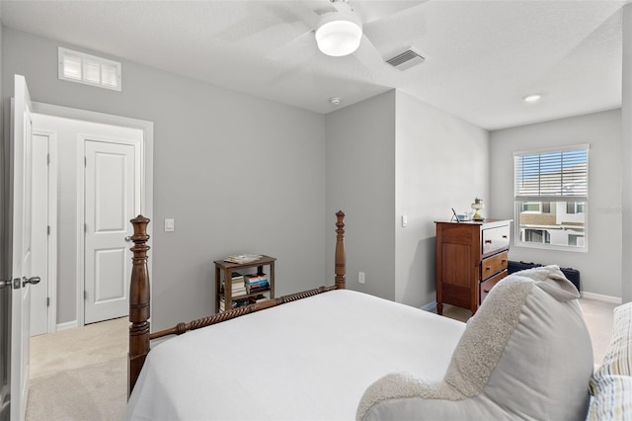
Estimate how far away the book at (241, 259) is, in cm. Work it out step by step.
Edges: (223, 260), (263, 255)
Actual size ≈ 40.8 cm
Size in pixels = √((263 - 223)² + (260 - 255)²) = 40 px
Focal length ≈ 300 px
Distance = focal length · actual size / size in pixels = 300 · 40.8 / 40 = 306.0 cm
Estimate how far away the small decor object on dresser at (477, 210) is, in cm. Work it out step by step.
Edges: (477, 197), (477, 221)
Actual size ≈ 28.0 cm
Size in pixels = 221 - 197 = 24 px
Distance = focal length · actual size / size in pixels = 300 · 28.0 / 24 = 350.0 cm
